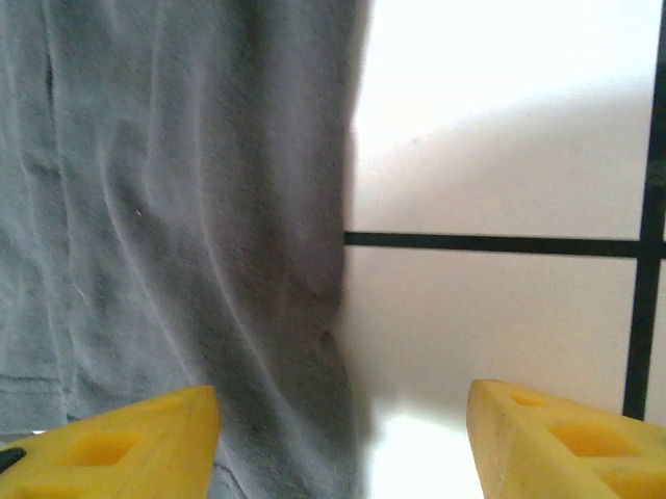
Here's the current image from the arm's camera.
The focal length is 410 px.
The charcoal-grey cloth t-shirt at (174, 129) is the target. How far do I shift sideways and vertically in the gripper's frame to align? left 50 millimeters, up 51 millimeters
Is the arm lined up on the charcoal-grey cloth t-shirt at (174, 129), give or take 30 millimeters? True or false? false
